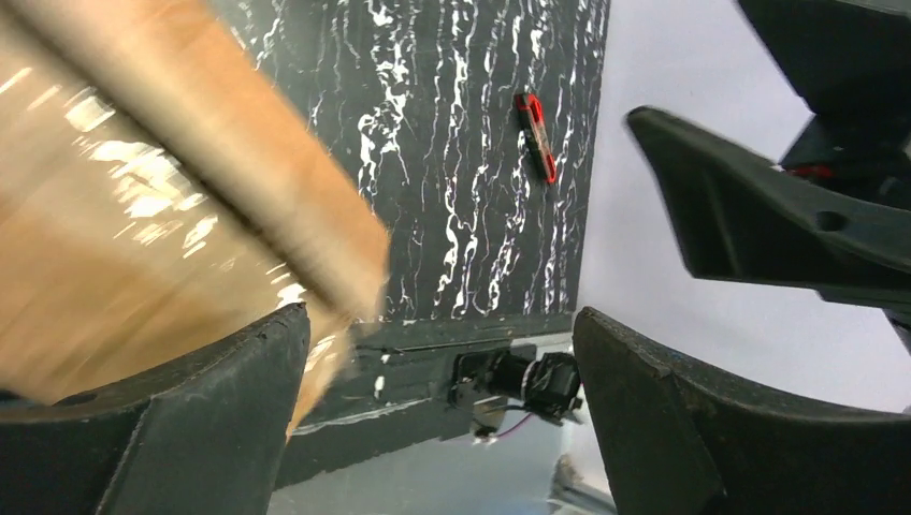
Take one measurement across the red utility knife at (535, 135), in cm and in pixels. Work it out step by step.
Actual span: about 14.5 cm
Opposite edges: (525, 93), (548, 184)
Span in pixels = sqrt((548 - 525)^2 + (184 - 93)^2) = 94 px
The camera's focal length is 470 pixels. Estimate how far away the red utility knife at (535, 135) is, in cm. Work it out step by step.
Depth = focal length * actual span / span in pixels = 470 * 14.5 / 94 = 72.5 cm
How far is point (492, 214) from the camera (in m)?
0.650
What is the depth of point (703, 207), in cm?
19.2
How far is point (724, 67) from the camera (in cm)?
76.4
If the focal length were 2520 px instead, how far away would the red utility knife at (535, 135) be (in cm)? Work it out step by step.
Depth = focal length * actual span / span in pixels = 2520 * 14.5 / 94 = 388.7 cm
